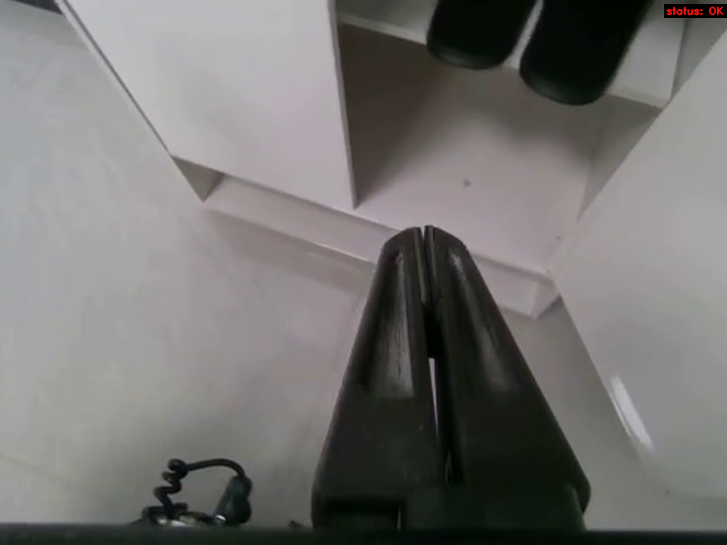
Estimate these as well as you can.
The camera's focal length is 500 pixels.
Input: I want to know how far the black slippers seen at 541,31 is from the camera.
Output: 39.0 cm.
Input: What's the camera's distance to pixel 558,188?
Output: 61.6 cm.
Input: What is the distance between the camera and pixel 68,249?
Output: 78.7 cm.
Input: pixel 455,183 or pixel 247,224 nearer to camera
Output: Pixel 455,183.
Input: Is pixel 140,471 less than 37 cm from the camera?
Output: Nope.
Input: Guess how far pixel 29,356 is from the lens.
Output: 73.9 cm.
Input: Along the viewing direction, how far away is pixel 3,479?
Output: 69.1 cm.
